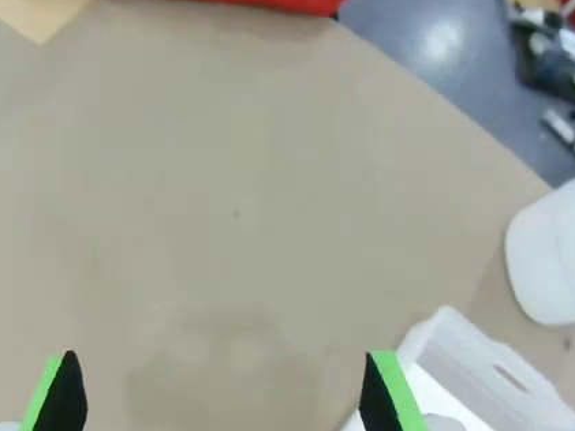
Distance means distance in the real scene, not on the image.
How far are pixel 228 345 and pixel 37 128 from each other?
290mm

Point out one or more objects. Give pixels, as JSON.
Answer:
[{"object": "white mesh basket", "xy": [477, 364]}]

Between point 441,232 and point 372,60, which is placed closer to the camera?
point 441,232

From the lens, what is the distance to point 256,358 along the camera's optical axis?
0.430 m

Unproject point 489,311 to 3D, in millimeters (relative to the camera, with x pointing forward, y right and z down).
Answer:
(479, 211, 97)

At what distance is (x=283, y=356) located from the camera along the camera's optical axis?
43.5 centimetres

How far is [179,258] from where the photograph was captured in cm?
44.3

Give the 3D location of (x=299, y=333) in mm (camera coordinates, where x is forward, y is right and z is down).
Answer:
(443, 12, 107)

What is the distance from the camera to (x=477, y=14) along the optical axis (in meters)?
1.767

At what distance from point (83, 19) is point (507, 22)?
1.813 meters

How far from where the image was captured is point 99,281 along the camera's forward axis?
42.5 centimetres

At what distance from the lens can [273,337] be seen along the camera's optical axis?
438 millimetres

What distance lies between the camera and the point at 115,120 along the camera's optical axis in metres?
0.469

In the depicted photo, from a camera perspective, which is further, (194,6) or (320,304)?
(194,6)

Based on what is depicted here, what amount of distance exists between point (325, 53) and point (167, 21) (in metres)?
0.180

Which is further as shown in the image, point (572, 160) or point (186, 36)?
point (572, 160)

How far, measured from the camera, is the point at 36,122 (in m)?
0.456

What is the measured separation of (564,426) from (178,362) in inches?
14.93
